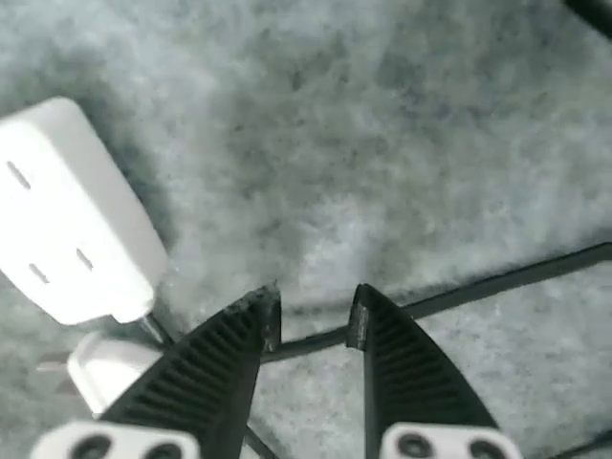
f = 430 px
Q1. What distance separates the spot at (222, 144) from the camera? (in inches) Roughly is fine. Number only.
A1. 5

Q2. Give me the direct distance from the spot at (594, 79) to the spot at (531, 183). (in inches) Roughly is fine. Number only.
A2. 1

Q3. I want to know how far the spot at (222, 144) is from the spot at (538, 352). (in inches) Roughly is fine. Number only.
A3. 5

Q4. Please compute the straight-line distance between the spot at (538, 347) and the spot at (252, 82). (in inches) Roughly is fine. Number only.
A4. 5

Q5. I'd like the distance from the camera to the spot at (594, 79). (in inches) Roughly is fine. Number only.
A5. 4

